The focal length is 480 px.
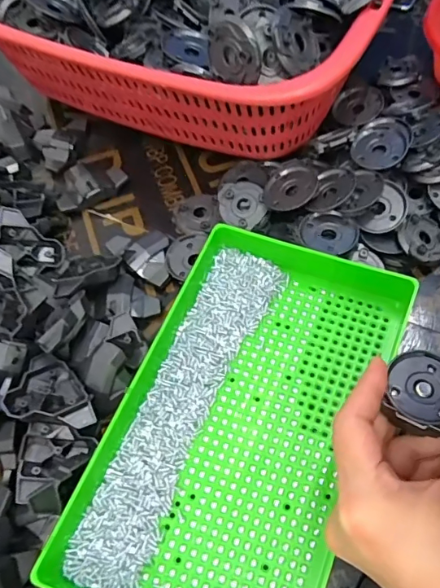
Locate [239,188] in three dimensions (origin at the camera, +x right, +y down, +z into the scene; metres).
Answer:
(0.018, -0.080, 0.387)

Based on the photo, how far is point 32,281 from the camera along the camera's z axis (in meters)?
0.381

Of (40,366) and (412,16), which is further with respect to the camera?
(412,16)

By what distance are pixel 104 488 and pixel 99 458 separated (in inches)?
0.71

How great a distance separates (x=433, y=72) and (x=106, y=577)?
47.5 centimetres

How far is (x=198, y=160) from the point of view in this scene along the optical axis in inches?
17.22

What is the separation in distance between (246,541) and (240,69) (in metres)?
0.293

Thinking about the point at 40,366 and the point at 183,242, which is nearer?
the point at 40,366

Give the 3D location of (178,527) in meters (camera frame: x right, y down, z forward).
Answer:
(-0.024, 0.139, 0.275)

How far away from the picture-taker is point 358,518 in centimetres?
17.8

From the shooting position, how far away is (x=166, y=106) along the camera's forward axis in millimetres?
389

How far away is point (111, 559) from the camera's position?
267 mm

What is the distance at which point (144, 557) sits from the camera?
0.878ft

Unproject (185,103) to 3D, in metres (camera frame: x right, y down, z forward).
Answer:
(-0.021, -0.135, 0.375)

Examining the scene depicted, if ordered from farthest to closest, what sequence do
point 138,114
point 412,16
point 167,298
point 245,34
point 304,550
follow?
point 412,16, point 138,114, point 167,298, point 245,34, point 304,550

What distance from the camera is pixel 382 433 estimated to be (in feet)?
0.757

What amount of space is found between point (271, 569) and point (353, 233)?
23.0 cm

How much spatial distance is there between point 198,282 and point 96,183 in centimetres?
13.6

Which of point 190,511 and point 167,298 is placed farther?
point 167,298

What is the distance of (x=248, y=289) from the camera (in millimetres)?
341

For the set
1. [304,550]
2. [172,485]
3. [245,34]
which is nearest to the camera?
[304,550]

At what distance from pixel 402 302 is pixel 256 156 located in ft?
0.563

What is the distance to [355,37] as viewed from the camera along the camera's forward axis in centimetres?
34.0
